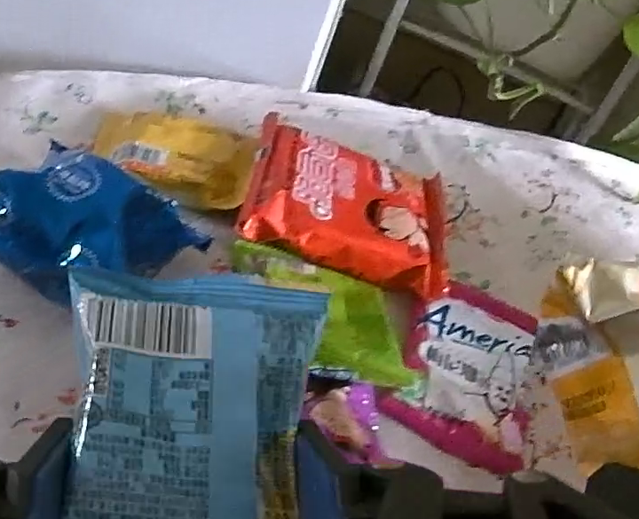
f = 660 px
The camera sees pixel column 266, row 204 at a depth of 28.7cm.
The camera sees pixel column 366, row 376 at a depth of 24.4cm.
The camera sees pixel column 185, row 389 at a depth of 13.7cm.
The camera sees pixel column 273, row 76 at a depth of 39.7cm.
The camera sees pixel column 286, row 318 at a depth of 15.5cm.
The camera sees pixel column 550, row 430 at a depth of 29.0cm.
